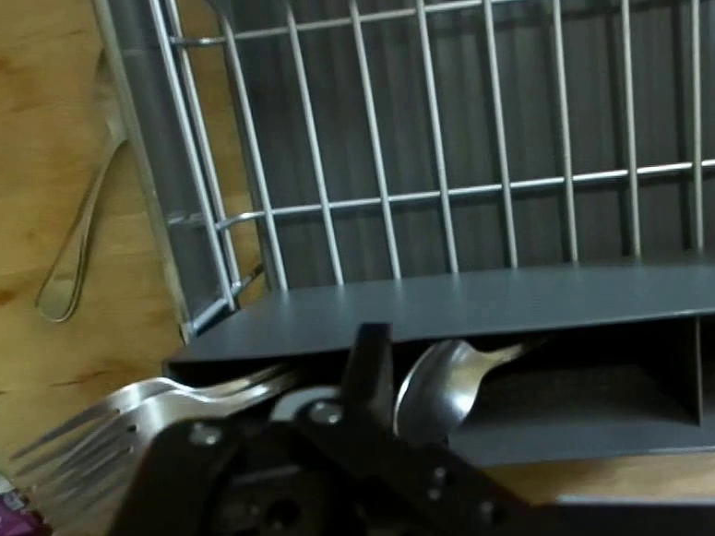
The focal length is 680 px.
Query: From the camera's point of view, which is nearer: the point at [636, 184] or the point at [107, 77]?
Result: Looks like the point at [636, 184].
Query: Which is nearest the camera out of the point at [454, 25] and the point at [377, 355]?
Result: I'd say the point at [377, 355].
Query: The point at [269, 387] is how far from the point at [4, 222]?
Result: approx 254 millimetres
Query: The point at [269, 387] — depth?
Result: 280 millimetres or so.
Query: Is the point at [4, 222] farther from the camera than the point at [409, 134]? Yes or no?
Result: yes
